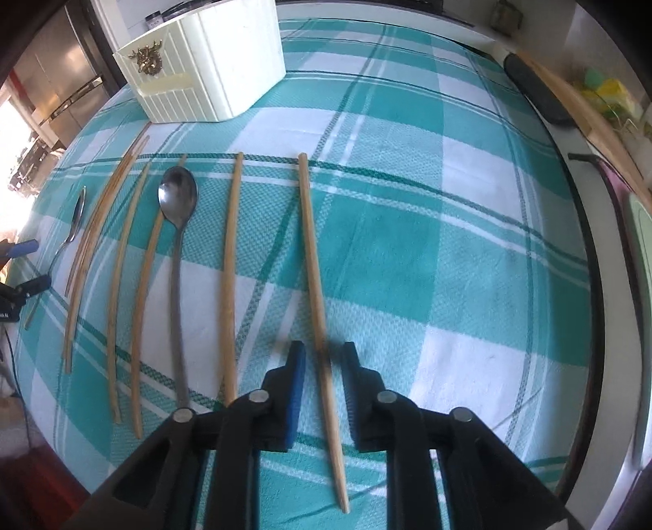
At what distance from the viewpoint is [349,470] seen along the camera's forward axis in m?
0.107

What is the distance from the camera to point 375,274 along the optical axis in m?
0.142

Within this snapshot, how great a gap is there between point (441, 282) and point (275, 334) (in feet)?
0.334

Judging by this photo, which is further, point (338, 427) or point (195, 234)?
point (195, 234)

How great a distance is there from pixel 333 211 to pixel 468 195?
0.106m

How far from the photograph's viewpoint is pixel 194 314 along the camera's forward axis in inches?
5.50

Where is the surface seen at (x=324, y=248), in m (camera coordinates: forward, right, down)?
(0.149, 0.002, -0.020)

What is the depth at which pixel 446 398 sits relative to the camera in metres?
0.117

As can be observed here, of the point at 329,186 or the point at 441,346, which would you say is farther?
the point at 329,186

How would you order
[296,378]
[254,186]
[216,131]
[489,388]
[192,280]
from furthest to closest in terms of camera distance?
[216,131]
[254,186]
[192,280]
[489,388]
[296,378]

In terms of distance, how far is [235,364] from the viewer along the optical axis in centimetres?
12.9

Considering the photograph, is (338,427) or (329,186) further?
(329,186)

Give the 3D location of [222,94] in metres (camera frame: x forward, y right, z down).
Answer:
(0.169, -0.091, -0.172)

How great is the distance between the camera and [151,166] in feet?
0.616

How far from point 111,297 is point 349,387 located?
0.184 m

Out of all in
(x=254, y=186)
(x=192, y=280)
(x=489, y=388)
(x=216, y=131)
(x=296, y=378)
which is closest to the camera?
(x=296, y=378)

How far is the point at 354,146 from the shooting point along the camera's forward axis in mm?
176

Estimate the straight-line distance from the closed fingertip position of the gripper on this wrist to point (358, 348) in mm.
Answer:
19

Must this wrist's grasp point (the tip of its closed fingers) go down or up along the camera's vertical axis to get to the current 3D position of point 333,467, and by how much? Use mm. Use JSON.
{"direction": "down", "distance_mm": 64}

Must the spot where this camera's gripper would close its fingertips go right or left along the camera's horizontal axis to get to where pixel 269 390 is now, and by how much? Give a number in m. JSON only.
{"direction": "left", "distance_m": 0.020}

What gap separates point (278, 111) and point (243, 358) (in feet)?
0.714

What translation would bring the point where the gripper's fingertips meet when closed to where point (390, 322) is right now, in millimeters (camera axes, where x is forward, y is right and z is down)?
(3, 37, -14)

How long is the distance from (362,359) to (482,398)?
0.261 feet

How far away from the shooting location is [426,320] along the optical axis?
0.132 m

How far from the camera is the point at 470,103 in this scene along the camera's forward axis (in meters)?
0.204

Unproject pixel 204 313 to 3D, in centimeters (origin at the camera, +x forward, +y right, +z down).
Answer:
(14.0, -7.1, 1.9)

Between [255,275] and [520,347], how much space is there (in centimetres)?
17.7
